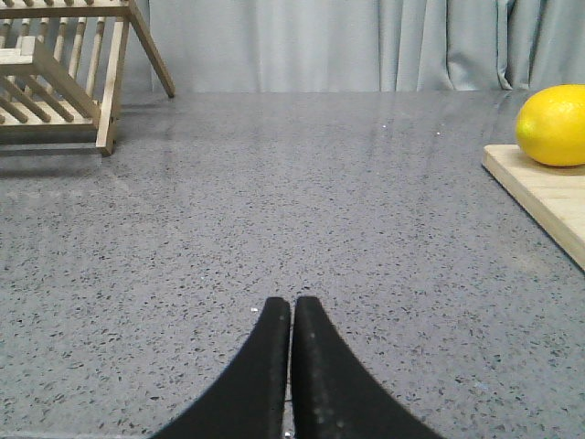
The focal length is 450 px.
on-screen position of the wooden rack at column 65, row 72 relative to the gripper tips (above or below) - above
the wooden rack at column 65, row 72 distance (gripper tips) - 15 inches
